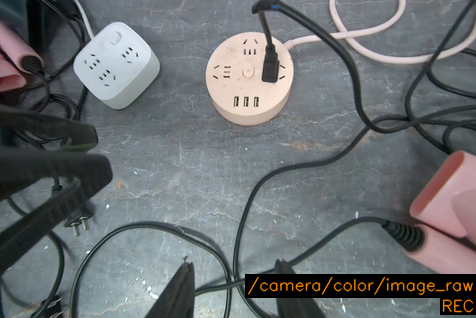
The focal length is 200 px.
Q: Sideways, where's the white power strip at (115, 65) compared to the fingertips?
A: 16 cm left or so.
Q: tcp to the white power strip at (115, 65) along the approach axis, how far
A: Something like 23 cm.
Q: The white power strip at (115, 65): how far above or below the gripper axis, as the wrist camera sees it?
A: Move 7 cm up.
